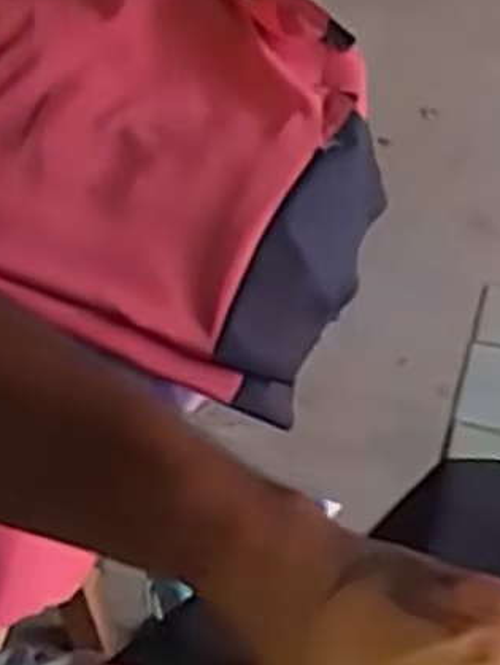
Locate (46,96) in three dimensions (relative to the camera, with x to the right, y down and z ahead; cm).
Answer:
(-16.1, -18.6, 93.0)

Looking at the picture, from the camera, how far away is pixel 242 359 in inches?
33.40

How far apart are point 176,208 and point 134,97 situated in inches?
4.18

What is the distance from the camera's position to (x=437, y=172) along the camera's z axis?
1.65 m

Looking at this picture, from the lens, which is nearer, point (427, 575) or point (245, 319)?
point (427, 575)

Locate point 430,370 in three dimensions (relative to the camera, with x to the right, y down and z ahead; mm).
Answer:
(223, 47, 1416)

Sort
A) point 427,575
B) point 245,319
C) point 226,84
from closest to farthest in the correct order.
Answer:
point 427,575
point 245,319
point 226,84

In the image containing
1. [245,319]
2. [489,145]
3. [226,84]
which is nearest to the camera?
[245,319]

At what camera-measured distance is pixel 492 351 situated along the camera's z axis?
524 millimetres

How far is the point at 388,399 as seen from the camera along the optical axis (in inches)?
56.16

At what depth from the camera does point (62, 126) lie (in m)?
0.92

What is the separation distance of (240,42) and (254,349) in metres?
0.26

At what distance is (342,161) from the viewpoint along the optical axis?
3.016ft

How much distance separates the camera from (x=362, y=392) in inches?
56.58

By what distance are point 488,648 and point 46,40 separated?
0.72 m

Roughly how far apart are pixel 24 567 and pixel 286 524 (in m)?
0.42

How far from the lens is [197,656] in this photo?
1.760ft

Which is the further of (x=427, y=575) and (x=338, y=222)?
(x=338, y=222)

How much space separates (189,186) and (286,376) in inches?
6.41

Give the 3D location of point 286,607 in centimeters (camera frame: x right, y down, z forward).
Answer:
(1.2, 9.0, 37.3)

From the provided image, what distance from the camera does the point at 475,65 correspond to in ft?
5.52

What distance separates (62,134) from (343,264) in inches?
9.62
